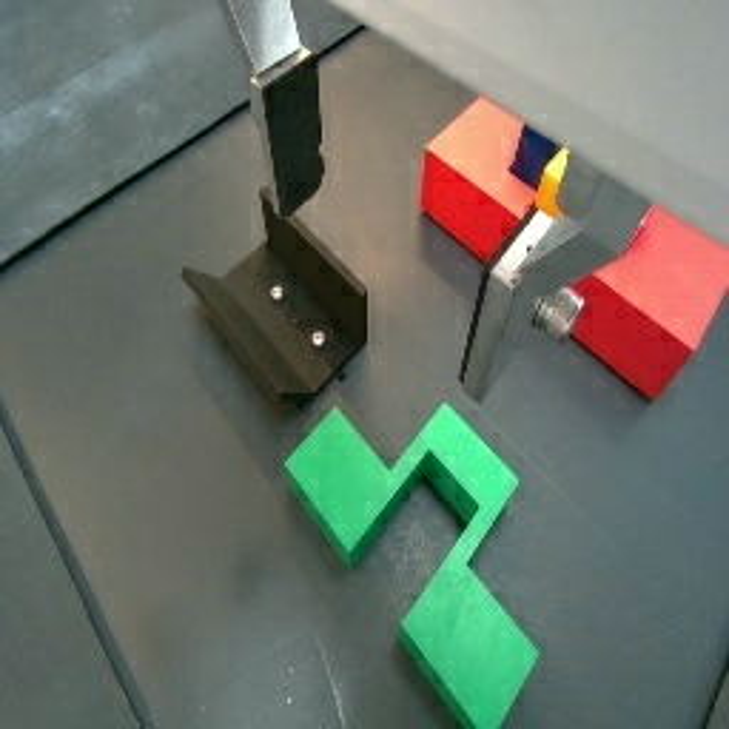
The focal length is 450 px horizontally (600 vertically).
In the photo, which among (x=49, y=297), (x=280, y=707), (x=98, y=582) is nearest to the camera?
(x=280, y=707)

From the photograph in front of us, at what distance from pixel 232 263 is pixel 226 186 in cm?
7.9

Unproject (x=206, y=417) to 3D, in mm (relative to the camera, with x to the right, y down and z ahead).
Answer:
(-111, 30, 329)

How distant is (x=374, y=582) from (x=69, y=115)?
0.412 m

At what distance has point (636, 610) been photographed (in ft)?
0.895

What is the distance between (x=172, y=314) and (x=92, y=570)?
15.8cm

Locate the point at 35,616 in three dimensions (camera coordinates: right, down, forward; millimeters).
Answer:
(-181, 107, 248)

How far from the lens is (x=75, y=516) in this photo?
298mm

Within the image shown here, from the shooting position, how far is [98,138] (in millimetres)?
419

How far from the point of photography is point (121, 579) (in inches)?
11.04

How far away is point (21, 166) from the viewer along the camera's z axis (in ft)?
1.281

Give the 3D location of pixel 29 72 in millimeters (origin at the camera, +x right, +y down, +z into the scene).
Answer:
(-292, -195, 394)

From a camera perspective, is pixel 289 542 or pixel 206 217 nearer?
pixel 289 542

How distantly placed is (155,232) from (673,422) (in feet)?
1.476

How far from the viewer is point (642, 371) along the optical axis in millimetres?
324

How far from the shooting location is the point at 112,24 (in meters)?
0.424

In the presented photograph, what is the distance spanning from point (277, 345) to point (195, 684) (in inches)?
7.07

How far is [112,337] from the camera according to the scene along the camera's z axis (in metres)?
0.360

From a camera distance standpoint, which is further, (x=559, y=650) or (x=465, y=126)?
(x=465, y=126)

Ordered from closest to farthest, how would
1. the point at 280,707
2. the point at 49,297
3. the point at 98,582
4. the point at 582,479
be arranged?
the point at 280,707 → the point at 98,582 → the point at 582,479 → the point at 49,297

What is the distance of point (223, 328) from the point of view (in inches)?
12.60

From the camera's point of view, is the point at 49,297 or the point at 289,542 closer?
the point at 289,542

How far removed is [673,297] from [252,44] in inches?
12.16
